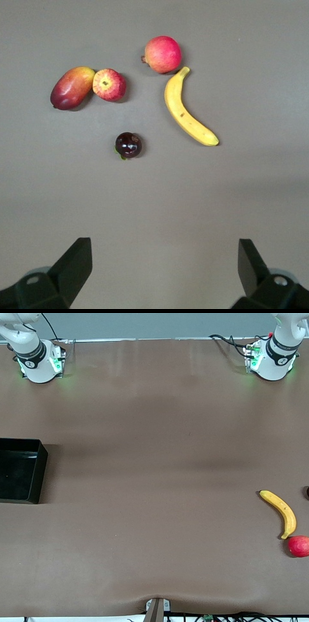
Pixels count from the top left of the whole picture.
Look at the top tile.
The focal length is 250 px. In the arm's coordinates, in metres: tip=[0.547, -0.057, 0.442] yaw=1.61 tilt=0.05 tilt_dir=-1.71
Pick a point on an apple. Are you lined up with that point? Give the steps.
Apple: at (108, 86)
Spot straight below the gripper: (186, 168)
Gap right in the picture ≈ -0.160 m
Gap up in the picture ≈ 0.188 m
Picture right, in the arm's axes = (cos(yaw), sin(yaw)) = (cos(1.61), sin(1.61)) = (-0.039, 0.999)
Picture up, in the arm's axes = (-sin(yaw), cos(yaw)) = (-0.999, -0.039)
Move = gap right × picture right + gap up × picture up = -0.160 × (-0.039, 0.999) + 0.188 × (-0.999, -0.039) = (-0.182, -0.167) m
Target = tip + move = (0.547, -0.057) + (-0.182, -0.167) = (0.365, -0.224) m
Distance to move = √((-0.182)² + (-0.167)²) = 0.247 m
Lined up (within 0.02 m)? 0.247 ≥ 0.02, so no
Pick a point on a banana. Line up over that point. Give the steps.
Banana: at (181, 114)
Spot straight below the gripper: (186, 168)
Gap right in the picture ≈ -0.006 m
Gap up in the picture ≈ 0.125 m
Picture right, in the arm's axes = (cos(yaw), sin(yaw)) = (cos(1.61), sin(1.61)) = (-0.039, 0.999)
Picture up, in the arm's axes = (-sin(yaw), cos(yaw)) = (-0.999, -0.039)
Move = gap right × picture right + gap up × picture up = -0.006 × (-0.039, 0.999) + 0.125 × (-0.999, -0.039) = (-0.125, -0.011) m
Target = tip + move = (0.547, -0.057) + (-0.125, -0.011) = (0.422, -0.068) m
Distance to move = √((-0.125)² + (-0.011)²) = 0.125 m
Lined up before moving (within 0.02 m)? 0.125 ≥ 0.02, so no
